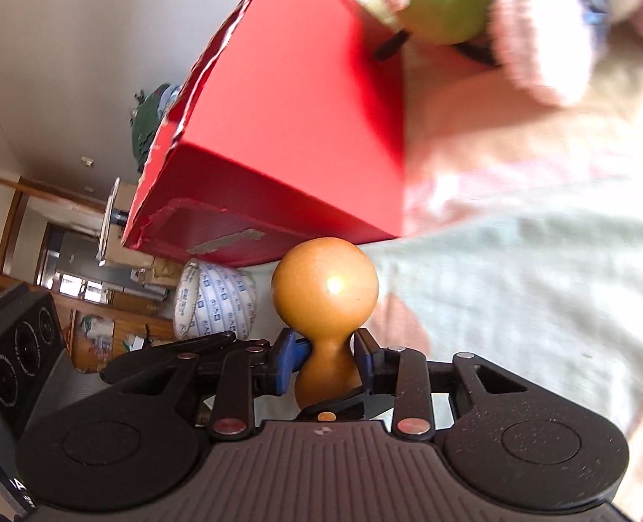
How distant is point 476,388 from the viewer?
6.6 cm

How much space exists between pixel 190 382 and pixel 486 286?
0.14 meters

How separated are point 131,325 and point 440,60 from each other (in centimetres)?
278.4

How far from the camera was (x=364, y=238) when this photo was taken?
20.9 cm

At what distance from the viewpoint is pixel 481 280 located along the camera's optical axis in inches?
5.77

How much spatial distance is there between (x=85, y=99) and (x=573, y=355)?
1515 mm

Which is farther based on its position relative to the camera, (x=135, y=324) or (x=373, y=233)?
(x=135, y=324)

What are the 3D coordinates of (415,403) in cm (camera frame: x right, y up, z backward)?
(2.1, -3.2, -6.4)

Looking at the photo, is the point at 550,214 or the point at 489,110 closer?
the point at 550,214

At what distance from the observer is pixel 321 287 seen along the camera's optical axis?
12.9cm

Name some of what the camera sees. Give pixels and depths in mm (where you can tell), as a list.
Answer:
- pale cloth [513, 301]: 130 mm
- tape roll [216, 303]: 294 mm
- orange gourd [326, 296]: 128 mm
- red box [290, 124]

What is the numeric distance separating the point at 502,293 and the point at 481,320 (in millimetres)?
17

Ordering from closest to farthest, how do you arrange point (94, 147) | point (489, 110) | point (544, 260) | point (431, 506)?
point (431, 506) → point (544, 260) → point (489, 110) → point (94, 147)

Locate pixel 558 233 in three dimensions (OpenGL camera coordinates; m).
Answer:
(0.112, 0.013, -0.118)

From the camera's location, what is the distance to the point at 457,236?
0.16 m

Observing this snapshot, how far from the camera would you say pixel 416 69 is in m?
0.22

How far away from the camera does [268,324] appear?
293mm

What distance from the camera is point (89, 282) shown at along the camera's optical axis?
3537 millimetres
